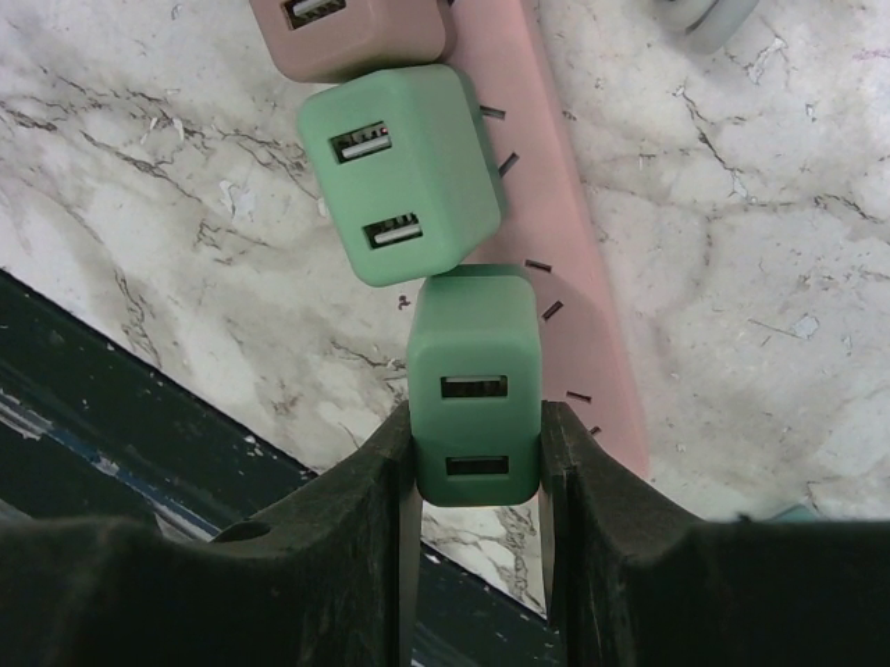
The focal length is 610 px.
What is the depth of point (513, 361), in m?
0.112
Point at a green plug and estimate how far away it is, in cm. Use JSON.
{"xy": [472, 368], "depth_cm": 11.2}
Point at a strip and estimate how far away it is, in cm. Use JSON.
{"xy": [543, 193], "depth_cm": 15.8}
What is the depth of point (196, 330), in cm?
23.4
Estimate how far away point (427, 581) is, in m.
0.265
